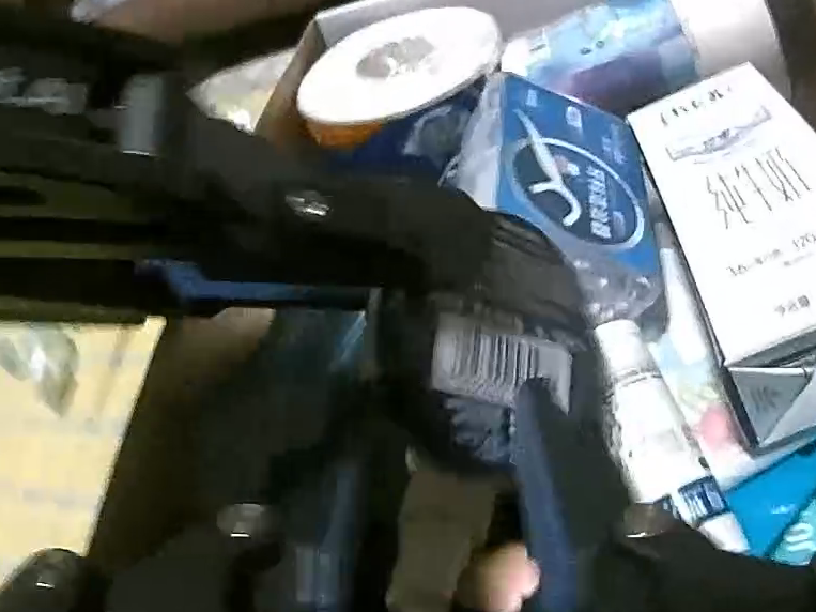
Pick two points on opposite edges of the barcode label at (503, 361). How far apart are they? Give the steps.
Physical size: about 1.4 cm
Edge pixels: (495, 404), (510, 332)
Size in the image = sqrt((510 - 495)^2 + (404 - 332)^2) = 74 px
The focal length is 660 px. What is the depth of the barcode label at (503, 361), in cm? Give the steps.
Distance = focal length * physical size / size in the image = 660 * 1.4 / 74 = 12.5 cm
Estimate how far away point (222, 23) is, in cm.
101.6
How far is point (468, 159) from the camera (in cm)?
21.2
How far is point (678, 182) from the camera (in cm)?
18.8
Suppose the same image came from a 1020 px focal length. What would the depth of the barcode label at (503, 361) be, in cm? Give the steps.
Distance = focal length * physical size / size in the image = 1020 * 1.4 / 74 = 19.3 cm
